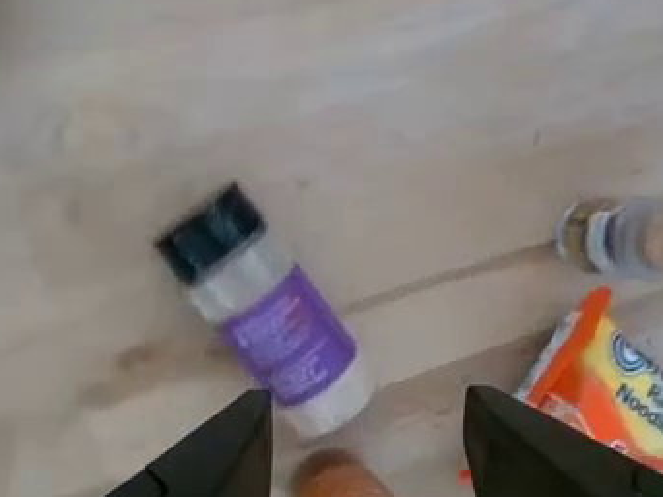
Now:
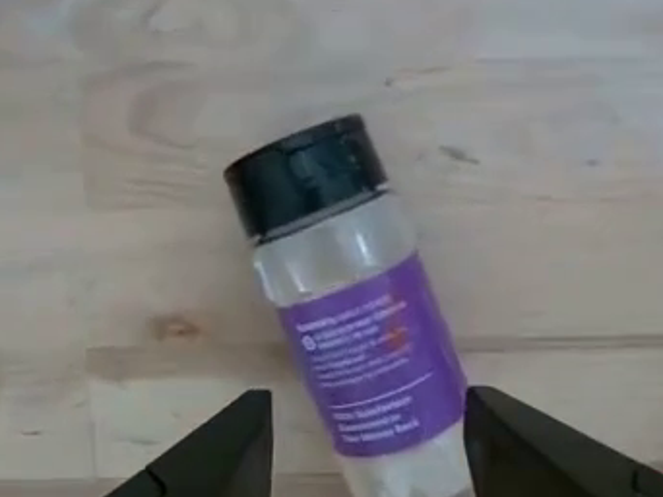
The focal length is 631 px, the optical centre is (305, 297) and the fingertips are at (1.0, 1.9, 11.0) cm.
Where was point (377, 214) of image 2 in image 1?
[266, 245]
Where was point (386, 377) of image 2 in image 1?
[299, 349]
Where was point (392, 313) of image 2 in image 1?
[293, 307]
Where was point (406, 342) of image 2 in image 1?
[306, 323]
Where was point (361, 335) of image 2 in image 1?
[276, 327]
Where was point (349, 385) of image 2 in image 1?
[277, 361]
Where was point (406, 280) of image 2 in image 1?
[295, 283]
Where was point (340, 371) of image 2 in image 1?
[269, 354]
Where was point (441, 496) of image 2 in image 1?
[352, 413]
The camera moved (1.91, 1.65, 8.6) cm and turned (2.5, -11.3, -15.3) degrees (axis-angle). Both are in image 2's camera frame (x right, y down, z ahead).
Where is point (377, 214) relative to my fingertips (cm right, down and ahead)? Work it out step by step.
Match in image 1: (266, 245)
Lens distortion: small
Without the rotation = (266, 245) rotated by (-2.5, 11.3, 15.3) degrees = (401, 280)
Parallax in y = 280 - 214 = 66 px
Pixels from centre = 280 - 297 = -17 px
Depth = (focal length · move down - pixels from centre · move ahead) / parallax = (631 · 1.65 - (-17) · 8.6) / 66 = (1041.15 - (-146.2)) / 66 = 1187.35 / 66 = 18.0 cm
Right of the camera = (x - centre x) · depth / focal length = (377 - 305) · 18.0 / 631 = 2.1 cm
Down from the camera = (y - centre y) · depth / focal length = (214 - 297) · 18.0 / 631 = -2.4 cm
Offset = (right, down, depth) - fingertips = (2.1, -2.4, 18.0) - (1.0, 1.9, 11.0) = (1.1, -4.3, 7.0) cm
If I closed now, would that point be between the fingertips? no
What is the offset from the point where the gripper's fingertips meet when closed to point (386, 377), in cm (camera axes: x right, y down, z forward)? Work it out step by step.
Match in image 1: (299, 349)
Lens distortion: small
Without the rotation = (299, 349) rotated by (-2.5, 11.3, 15.3) degrees = (406, 391)
Parallax in x = 406 - 386 = 20 px
Pixels from centre = 406 - 305 = 101 px
Depth = (focal length · move right - pixels from centre · move ahead) / parallax = (631 · 1.91 - 101 · 8.6) / 20 = (1205.21 - 868.6) / 20 = 336.61 / 20 = 16.8 cm
Right of the camera = (x - centre x) · depth / focal length = (386 - 305) · 16.8 / 631 = 2.2 cm
Down from the camera = (y - centre y) · depth / focal length = (377 - 297) · 16.8 / 631 = 2.1 cm
Offset = (right, down, depth) - fingertips = (2.2, 2.1, 16.8) - (1.0, 1.9, 11.0) = (1.2, 0.2, 5.8) cm
If I closed now, would that point be between the fingertips? no
